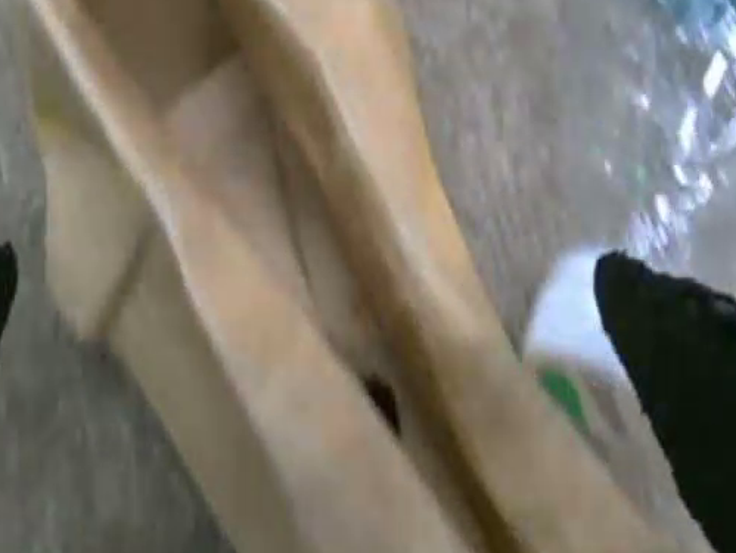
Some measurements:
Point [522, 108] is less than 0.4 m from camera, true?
Yes.
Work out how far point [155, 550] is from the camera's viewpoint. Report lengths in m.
Close to 0.13 m.
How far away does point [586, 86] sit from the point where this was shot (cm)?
Around 18 cm.
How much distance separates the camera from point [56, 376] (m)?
Around 0.13 m.
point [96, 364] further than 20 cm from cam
No.
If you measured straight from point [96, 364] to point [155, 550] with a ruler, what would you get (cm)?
It's about 3 cm.
